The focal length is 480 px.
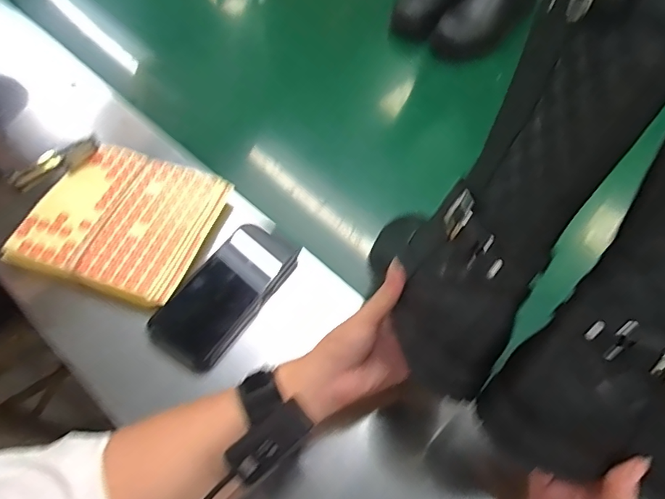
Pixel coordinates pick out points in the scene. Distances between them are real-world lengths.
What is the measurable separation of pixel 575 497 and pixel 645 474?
74 millimetres

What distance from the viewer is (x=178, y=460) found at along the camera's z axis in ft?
1.25

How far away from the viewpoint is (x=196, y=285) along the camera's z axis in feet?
1.68

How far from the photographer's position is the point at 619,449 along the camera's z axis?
30.2 cm

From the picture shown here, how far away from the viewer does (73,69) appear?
4.768ft

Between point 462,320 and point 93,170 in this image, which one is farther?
point 93,170

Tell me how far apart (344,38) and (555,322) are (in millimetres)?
1805

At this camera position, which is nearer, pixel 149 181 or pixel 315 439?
pixel 315 439

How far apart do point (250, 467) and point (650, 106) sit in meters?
0.35

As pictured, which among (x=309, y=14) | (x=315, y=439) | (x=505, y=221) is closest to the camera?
(x=505, y=221)

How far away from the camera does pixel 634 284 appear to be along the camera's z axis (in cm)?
27.3

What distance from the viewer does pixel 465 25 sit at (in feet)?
2.36

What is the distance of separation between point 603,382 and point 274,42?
70.91 inches

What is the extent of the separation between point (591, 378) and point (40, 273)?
515 mm

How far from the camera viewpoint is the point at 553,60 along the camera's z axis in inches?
12.14

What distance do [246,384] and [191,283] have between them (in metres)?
0.14

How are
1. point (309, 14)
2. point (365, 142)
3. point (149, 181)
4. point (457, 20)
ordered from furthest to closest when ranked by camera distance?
point (365, 142)
point (309, 14)
point (457, 20)
point (149, 181)

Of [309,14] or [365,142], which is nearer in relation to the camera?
[309,14]

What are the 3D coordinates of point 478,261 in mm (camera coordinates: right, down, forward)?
(100, 8, 319)

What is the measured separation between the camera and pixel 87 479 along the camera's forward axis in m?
0.37

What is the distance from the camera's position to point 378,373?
413 mm

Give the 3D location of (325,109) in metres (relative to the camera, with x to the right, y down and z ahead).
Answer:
(-0.025, -0.602, 2.052)

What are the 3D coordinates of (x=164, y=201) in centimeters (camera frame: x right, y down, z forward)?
(-19.0, -5.5, 55.5)
